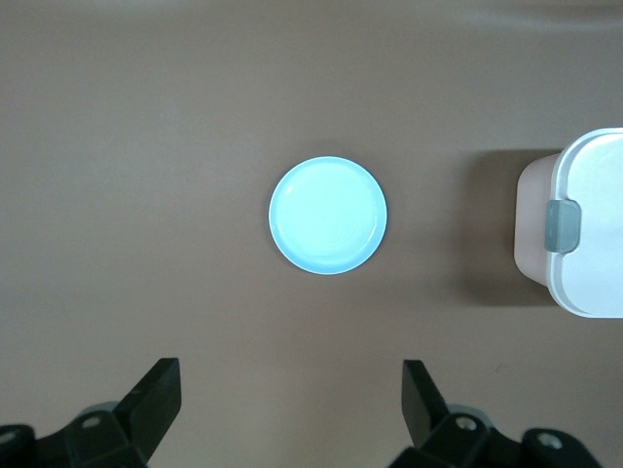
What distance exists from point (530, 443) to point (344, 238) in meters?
0.518

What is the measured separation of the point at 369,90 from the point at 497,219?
0.972 ft

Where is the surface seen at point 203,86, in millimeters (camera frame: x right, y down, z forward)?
(-174, -238, 590)

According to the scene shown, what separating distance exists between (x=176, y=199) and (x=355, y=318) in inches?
13.89

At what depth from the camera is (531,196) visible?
1.799 feet

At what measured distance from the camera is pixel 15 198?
606mm

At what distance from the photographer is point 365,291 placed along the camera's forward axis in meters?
0.628

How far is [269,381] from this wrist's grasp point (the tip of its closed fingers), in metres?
0.517

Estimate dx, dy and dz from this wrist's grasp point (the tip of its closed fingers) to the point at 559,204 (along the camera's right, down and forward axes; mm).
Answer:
(310, -104, 295)

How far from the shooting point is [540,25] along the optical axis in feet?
1.921

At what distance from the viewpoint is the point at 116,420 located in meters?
0.108

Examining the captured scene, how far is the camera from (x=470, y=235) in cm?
61.9

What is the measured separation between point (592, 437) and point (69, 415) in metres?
0.912

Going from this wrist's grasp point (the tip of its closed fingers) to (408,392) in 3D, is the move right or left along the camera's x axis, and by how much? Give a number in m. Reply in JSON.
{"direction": "right", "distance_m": 0.046}

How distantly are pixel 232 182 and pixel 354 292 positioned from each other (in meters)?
0.268

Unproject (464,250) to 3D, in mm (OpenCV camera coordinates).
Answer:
(248, 20, 622)

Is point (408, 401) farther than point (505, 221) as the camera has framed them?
No

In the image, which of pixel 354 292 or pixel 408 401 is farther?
pixel 354 292

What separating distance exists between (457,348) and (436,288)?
0.112 m

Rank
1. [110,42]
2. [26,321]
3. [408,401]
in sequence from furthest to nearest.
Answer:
1. [26,321]
2. [110,42]
3. [408,401]

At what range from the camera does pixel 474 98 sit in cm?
59.6

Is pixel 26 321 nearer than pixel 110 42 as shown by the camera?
No

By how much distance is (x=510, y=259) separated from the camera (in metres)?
0.624

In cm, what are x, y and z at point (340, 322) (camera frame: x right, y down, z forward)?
(4.3, 14.1, 63.3)

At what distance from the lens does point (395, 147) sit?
1.979ft

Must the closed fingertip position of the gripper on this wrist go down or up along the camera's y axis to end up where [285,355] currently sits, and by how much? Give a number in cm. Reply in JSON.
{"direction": "down", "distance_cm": 13.6}

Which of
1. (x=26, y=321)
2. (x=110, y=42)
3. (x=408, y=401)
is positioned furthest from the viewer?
(x=26, y=321)
